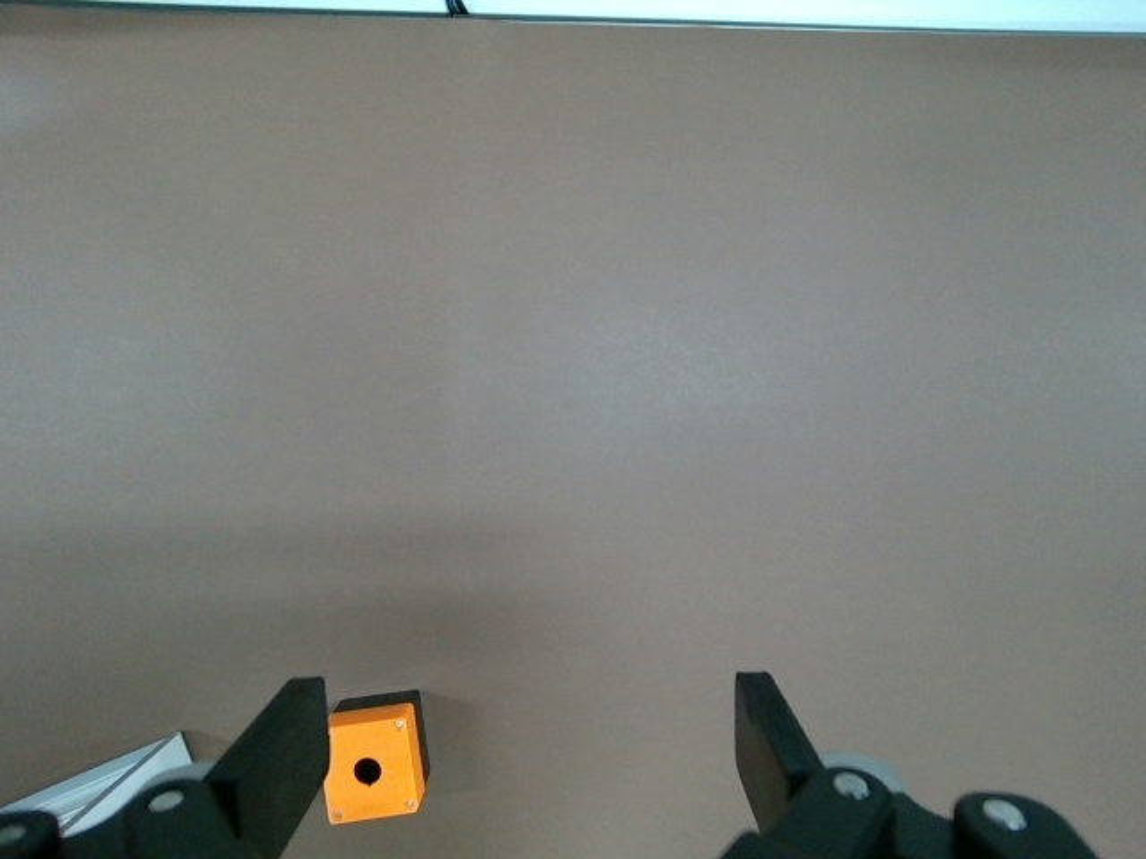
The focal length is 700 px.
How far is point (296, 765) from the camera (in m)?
0.132
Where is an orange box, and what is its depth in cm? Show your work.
Position in the image: (380, 761)
Opposite edges: (366, 696), (381, 817)
Apparent size = √((381 - 366)² + (817 - 696)²) = 122 px
True size ≈ 9.8 cm
Distance from the camera = focal length × true size / apparent size = 700 × 9.8 / 122 = 56.2 cm
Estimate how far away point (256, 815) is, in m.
0.117
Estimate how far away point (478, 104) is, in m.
0.612
